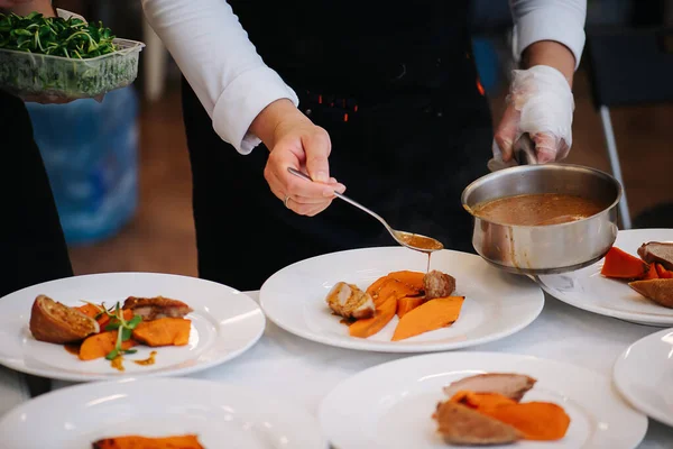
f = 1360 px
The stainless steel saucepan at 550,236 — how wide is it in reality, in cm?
about 14.3 centimetres
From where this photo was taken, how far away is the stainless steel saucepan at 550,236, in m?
about 1.349 metres
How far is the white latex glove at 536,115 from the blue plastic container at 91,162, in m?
about 1.564 metres
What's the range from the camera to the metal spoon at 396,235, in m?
about 1.473 metres
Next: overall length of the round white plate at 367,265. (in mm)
about 294 millimetres
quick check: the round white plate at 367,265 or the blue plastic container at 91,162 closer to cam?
the round white plate
